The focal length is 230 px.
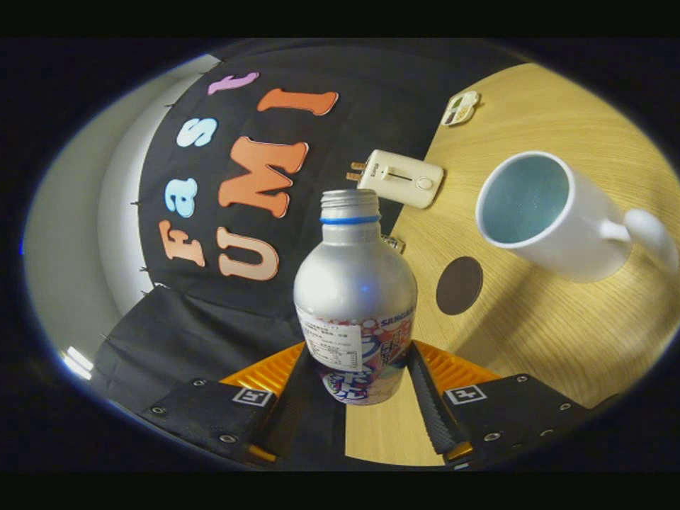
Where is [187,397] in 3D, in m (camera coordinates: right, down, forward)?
(-0.062, 0.063, 0.058)

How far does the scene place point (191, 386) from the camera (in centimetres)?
6.7

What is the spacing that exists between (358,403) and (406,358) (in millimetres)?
50

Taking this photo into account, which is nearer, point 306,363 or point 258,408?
point 258,408

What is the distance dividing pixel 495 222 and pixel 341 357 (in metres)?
0.127

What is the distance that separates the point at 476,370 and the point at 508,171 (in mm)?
131

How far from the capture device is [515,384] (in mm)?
59

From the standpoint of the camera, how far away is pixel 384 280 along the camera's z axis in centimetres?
9.8

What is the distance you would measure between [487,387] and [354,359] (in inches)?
2.58

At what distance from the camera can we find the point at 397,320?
100mm

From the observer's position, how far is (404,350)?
11.7cm

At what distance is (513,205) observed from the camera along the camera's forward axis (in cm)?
11.7

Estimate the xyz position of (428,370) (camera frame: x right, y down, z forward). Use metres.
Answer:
(0.042, 0.063, 0.092)

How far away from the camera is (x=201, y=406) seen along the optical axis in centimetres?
5.5

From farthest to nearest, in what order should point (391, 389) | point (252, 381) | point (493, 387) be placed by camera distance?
point (391, 389) > point (252, 381) > point (493, 387)

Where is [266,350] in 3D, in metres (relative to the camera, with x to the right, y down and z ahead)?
(-0.353, 0.515, 0.972)

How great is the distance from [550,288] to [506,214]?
0.236ft

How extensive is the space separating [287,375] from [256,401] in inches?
1.24

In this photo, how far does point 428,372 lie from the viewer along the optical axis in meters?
0.090

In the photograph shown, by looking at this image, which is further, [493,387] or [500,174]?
[500,174]

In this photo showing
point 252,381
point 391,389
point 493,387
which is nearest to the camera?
point 493,387

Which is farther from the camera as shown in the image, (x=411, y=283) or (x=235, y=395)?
(x=411, y=283)

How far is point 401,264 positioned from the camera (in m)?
0.107
